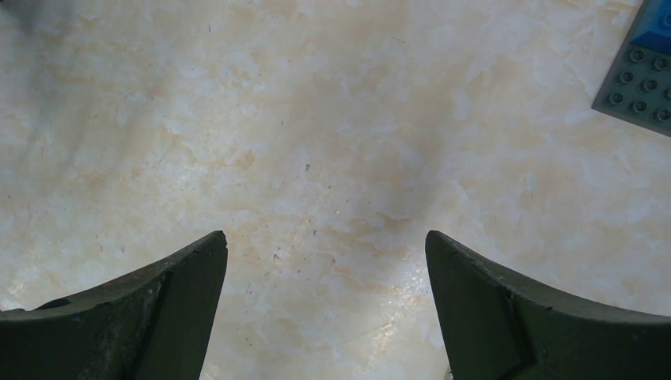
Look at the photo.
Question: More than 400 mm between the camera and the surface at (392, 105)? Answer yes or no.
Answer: no

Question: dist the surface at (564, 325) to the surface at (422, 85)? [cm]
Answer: 24.5 cm

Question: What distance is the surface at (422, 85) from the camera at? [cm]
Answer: 27.8 cm

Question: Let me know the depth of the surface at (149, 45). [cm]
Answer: 32.1 cm

